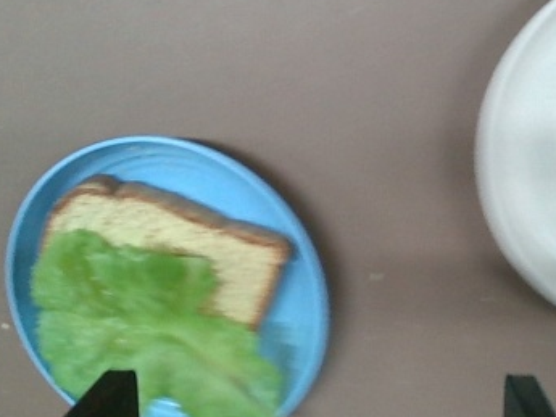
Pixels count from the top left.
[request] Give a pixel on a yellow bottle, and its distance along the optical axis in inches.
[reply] I'd need a view that shows the yellow bottle, and this one doesn't.
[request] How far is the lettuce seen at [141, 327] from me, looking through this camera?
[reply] About 14.9 inches from the camera.
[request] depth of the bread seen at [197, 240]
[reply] It's about 14.5 inches away.
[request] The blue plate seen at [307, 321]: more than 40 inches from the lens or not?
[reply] no
